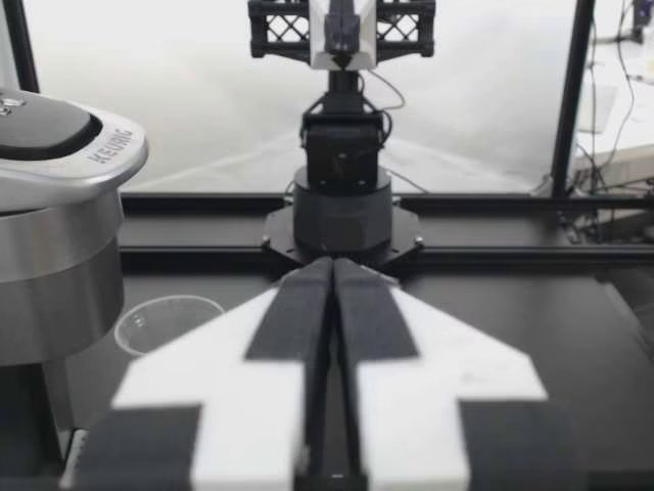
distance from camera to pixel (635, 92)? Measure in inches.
53.3
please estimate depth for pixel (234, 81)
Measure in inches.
37.4
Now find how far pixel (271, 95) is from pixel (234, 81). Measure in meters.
0.057
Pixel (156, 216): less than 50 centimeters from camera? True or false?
false
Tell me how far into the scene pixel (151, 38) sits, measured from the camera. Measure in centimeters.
92.2
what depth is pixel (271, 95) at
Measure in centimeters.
95.8
